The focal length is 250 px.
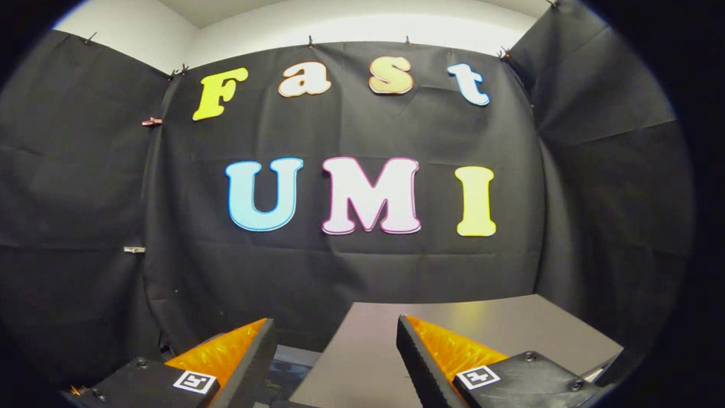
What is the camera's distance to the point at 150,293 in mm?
783

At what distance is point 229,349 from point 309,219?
79.4 cm

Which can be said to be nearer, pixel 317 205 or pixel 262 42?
pixel 317 205

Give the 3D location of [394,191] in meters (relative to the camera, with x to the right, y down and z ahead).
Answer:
(0.117, -0.054, 0.891)

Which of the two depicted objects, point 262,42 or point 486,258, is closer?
point 486,258

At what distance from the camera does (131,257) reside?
752 mm

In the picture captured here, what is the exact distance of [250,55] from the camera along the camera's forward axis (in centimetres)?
102.0

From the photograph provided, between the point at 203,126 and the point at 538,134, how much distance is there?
151.5cm

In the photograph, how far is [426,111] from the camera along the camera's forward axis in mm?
944

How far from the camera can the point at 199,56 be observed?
3.597 ft

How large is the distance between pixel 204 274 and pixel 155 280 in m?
0.321

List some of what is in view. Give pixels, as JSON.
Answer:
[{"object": "grey washing machine", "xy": [361, 390]}]

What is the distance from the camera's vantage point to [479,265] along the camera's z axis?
839mm

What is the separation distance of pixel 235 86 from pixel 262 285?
105.3 centimetres

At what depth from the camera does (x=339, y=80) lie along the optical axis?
973 mm

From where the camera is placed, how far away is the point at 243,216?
87.1 centimetres

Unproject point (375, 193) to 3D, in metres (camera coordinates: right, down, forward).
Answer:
(0.045, -0.044, 0.888)

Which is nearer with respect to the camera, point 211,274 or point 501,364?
point 501,364
